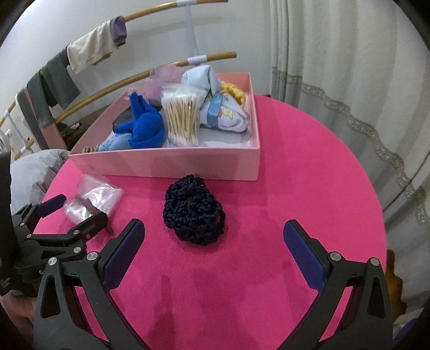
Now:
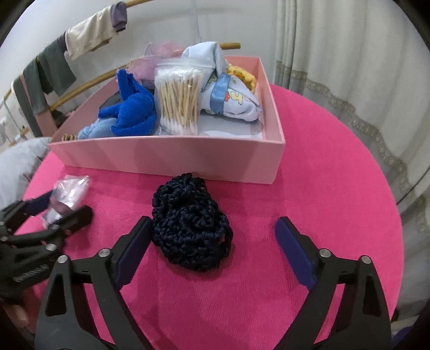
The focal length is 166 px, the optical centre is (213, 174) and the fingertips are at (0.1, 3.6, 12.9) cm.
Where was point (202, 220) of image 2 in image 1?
[203, 206]
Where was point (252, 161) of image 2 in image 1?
[240, 164]
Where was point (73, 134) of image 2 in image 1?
[93, 146]
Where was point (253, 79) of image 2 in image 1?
[242, 95]
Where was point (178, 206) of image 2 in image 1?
[184, 198]
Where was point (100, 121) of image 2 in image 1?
[117, 136]
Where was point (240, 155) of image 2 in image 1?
[231, 160]
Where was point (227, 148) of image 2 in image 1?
[218, 155]
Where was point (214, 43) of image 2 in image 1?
[208, 66]
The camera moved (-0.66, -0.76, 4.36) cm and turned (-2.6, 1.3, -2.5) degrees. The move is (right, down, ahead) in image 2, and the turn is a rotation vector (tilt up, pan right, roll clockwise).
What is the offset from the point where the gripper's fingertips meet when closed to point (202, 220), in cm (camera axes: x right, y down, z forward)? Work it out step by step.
Same point in image 1: (203, 206)
Lens distortion: small
With the camera's turn undone = (203, 206) rotated by (2.6, -1.3, 2.5) degrees = (198, 198)
Shift in y = 198 - 220 = -22 px
Pixels from centre = 198 - 174 = 24 px
Depth = (focal length * move down - pixels from centre * move ahead) / shift = (166 * (-0.76) - 24 * 4.36) / (-22) = (-126.16 - 104.64) / (-22) = -230.8 / (-22) = 10.5 cm
Right of the camera = (x - centre x) * depth / focal length = (202 - 213) * 10.5 / 166 = -0.7 cm
Down from the camera = (y - centre y) * depth / focal length = (220 - 174) * 10.5 / 166 = 2.9 cm
From the fingertips = (right, down, depth) - fingertips = (-0.7, 2.9, 10.5) - (0.1, 3.6, 12.9) = (-0.8, -0.7, -2.4) cm
Between the fingers? maybe
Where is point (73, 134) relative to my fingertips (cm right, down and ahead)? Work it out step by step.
Same point in image 1: (93, 146)
Lens distortion: too large to triangulate
Depth ~ 18.4 cm
Right of the camera ~ -21.7 cm
Down from the camera ~ -6.2 cm
From the fingertips = (right, down, depth) - fingertips = (-21.7, -6.2, 18.4) - (0.1, 3.6, 12.9) = (-21.8, -9.8, 5.5) cm
Between the fingers? no
